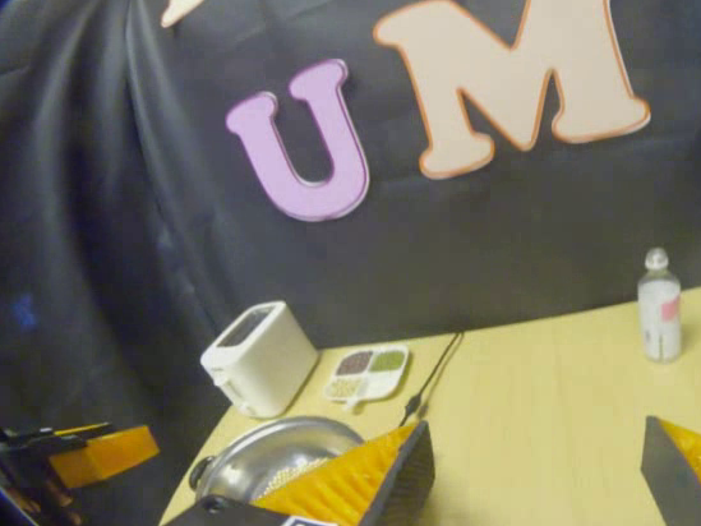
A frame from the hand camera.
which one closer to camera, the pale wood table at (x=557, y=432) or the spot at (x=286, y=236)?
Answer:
pale wood table at (x=557, y=432)
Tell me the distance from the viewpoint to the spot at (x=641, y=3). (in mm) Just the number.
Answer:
354
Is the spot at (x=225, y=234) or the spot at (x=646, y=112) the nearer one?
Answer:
spot at (x=646, y=112)
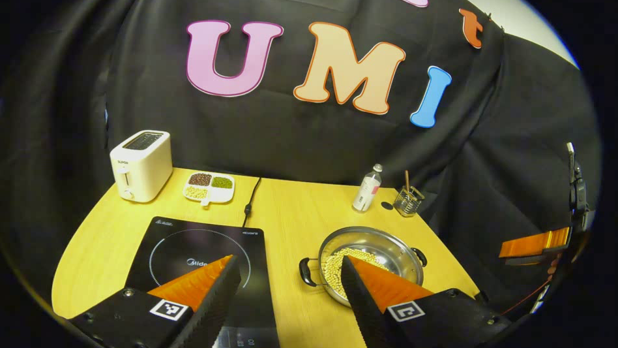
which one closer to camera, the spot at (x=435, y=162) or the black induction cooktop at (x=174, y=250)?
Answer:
black induction cooktop at (x=174, y=250)
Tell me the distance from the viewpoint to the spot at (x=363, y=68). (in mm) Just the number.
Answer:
560
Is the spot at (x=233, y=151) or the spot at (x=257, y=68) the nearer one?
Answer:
spot at (x=257, y=68)
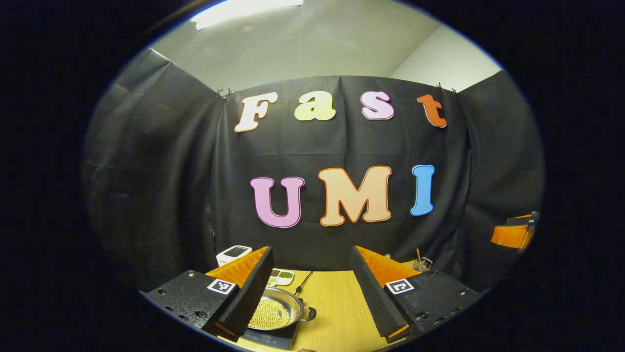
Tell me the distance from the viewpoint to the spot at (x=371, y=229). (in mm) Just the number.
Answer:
659
